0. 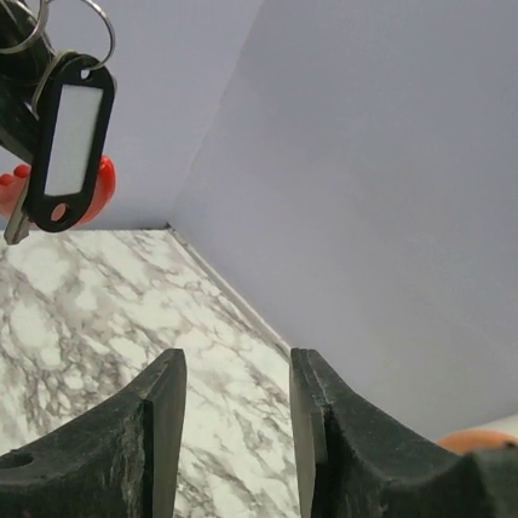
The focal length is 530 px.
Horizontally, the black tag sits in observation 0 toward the left.
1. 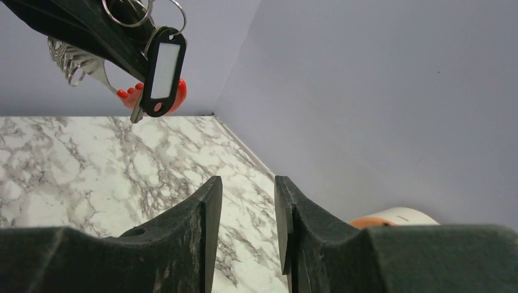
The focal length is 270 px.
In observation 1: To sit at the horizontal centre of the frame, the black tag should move right.
